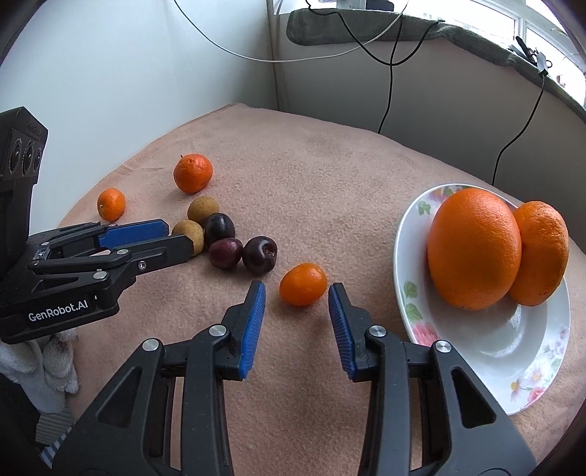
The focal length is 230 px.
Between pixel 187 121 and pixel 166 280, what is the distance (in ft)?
1.020

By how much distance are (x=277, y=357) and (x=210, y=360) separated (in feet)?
0.200

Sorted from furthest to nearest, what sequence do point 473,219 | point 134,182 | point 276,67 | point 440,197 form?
1. point 276,67
2. point 134,182
3. point 440,197
4. point 473,219

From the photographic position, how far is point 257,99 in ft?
1.448

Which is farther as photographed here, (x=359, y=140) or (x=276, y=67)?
(x=276, y=67)

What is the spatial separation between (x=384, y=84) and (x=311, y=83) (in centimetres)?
16.0

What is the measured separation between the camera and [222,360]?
2.53 inches

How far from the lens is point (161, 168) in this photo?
255 mm

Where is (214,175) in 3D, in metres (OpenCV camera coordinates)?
(-0.086, -0.060, 0.230)

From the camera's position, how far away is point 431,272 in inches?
4.49

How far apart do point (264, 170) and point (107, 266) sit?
17.8 cm

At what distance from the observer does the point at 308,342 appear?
0.384ft

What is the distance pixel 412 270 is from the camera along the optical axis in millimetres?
116

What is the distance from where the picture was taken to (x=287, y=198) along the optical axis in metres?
0.197

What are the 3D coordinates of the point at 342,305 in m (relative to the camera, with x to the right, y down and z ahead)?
(0.022, 0.033, 0.097)

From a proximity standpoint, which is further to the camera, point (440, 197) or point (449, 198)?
point (440, 197)

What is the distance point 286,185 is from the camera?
20.8cm

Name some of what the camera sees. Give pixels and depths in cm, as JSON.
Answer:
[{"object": "small orange", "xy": [303, 285], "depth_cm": 12.4}, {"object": "plate", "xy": [414, 234], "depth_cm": 13.0}]
